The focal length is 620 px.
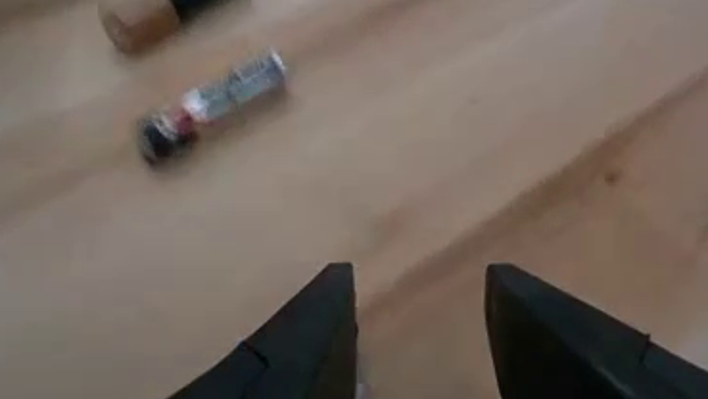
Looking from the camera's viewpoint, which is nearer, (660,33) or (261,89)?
(261,89)

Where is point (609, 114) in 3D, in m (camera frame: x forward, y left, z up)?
(0.168, -0.070, 0.023)

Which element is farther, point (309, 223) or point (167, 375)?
point (309, 223)

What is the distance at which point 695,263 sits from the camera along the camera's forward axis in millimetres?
139

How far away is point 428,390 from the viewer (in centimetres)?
12.1

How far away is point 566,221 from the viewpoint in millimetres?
146

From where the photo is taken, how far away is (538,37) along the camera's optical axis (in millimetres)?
188

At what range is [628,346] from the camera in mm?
73

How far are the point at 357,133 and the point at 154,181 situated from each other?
52 millimetres

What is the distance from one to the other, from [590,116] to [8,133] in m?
0.154

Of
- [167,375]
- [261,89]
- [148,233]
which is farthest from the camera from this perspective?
[261,89]

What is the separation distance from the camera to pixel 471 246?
142mm

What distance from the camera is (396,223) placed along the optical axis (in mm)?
145

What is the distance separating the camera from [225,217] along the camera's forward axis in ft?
0.479

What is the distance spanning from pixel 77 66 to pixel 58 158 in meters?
0.036

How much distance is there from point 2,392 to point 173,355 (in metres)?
0.032

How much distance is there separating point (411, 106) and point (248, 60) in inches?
1.97

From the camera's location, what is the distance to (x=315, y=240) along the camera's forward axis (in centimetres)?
14.2

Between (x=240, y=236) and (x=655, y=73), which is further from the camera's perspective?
(x=655, y=73)

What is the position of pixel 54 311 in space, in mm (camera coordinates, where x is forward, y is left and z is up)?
(131, 63, -23)

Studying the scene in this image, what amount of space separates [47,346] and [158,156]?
5.0 cm

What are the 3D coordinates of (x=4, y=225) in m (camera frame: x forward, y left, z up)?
(0.144, 0.081, -0.006)

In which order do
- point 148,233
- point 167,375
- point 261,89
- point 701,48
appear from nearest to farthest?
1. point 167,375
2. point 148,233
3. point 261,89
4. point 701,48
